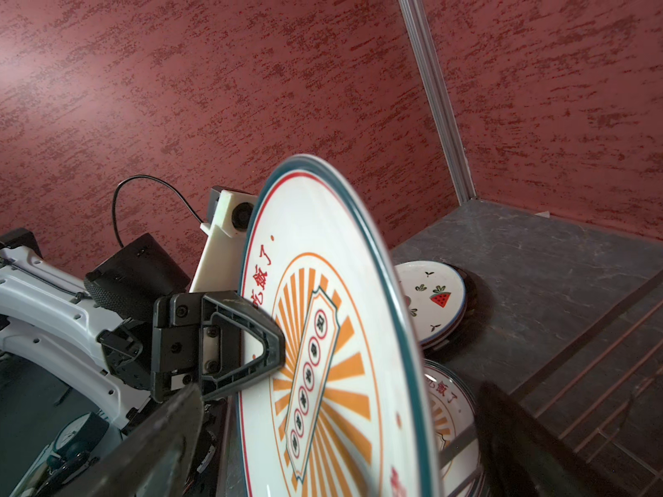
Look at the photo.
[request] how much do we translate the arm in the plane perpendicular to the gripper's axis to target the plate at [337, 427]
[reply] Right: 2mm, then down: 13mm
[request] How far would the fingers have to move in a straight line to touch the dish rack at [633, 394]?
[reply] ~371mm
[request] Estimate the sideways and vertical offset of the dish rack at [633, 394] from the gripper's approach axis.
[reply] Right: 306mm, then down: 170mm
